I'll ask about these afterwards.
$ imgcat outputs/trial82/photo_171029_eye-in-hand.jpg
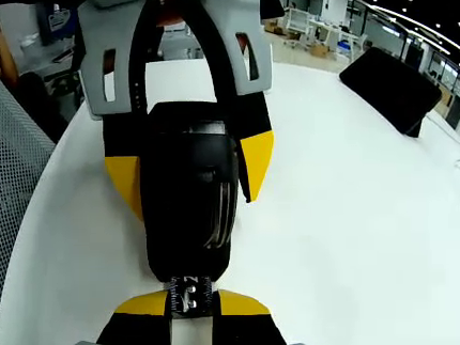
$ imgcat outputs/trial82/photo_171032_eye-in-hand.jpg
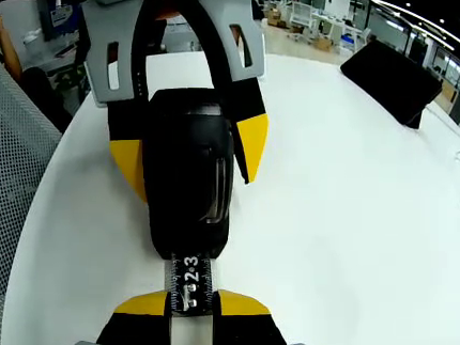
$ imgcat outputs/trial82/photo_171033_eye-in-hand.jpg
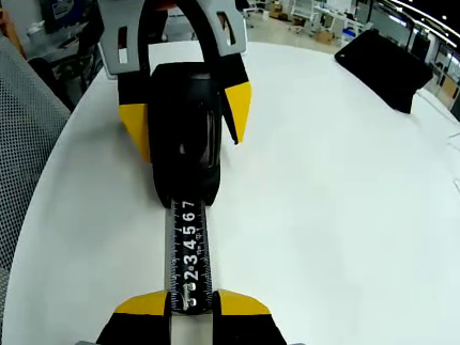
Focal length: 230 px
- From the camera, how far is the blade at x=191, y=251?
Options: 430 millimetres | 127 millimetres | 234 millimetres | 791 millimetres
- 127 millimetres
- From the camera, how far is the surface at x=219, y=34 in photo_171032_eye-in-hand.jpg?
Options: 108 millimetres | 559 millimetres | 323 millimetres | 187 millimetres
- 108 millimetres
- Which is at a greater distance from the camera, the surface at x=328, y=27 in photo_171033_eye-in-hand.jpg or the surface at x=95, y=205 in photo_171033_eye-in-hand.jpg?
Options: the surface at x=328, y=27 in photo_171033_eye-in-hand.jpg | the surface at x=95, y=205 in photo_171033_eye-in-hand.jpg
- the surface at x=328, y=27 in photo_171033_eye-in-hand.jpg
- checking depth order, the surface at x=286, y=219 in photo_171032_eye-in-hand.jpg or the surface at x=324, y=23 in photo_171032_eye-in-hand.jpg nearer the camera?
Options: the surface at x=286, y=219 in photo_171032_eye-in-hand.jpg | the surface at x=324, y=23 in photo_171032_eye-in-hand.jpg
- the surface at x=286, y=219 in photo_171032_eye-in-hand.jpg
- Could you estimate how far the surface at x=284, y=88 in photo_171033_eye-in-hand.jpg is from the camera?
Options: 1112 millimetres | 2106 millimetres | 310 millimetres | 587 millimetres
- 310 millimetres
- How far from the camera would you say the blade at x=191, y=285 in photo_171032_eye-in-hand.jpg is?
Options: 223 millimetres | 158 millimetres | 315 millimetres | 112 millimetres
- 112 millimetres
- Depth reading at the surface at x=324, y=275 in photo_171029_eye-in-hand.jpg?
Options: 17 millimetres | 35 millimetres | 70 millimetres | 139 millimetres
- 139 millimetres
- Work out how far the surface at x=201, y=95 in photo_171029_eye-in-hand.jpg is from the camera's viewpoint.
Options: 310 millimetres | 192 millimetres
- 310 millimetres
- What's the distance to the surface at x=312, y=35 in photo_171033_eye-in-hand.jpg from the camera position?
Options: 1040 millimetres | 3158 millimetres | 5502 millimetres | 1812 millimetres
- 3158 millimetres
